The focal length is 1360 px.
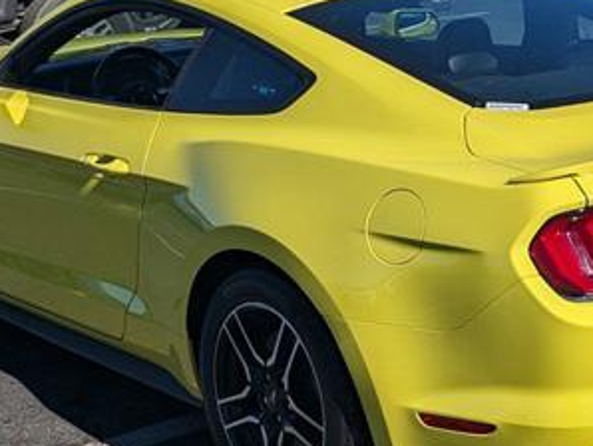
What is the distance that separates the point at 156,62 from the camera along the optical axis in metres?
4.61

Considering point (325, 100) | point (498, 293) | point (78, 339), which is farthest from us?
point (78, 339)

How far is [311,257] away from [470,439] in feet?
2.01

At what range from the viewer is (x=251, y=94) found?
3921 millimetres

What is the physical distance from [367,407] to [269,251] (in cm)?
49

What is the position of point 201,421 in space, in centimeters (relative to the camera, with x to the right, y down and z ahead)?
(-32, 67, 465)

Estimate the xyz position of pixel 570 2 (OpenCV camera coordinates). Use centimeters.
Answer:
(90, -73, 443)

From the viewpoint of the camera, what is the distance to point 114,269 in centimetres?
427

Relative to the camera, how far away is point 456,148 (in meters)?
3.34

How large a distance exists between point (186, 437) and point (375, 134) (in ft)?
4.84

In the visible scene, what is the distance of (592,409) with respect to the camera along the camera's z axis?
3.03 m

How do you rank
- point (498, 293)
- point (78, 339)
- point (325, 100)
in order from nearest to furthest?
1. point (498, 293)
2. point (325, 100)
3. point (78, 339)

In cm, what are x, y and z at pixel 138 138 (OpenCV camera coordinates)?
(-48, -26, 416)

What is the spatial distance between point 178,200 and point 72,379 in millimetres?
1437

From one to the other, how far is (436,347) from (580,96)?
0.90 metres

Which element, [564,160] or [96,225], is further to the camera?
[96,225]

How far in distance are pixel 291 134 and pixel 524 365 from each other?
985 mm

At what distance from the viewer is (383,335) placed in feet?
10.8

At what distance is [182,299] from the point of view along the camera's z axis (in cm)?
397

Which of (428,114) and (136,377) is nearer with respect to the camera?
(428,114)

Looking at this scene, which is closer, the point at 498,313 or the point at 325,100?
the point at 498,313

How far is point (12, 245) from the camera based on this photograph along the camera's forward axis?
483cm

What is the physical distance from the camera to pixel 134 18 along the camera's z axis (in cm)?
495
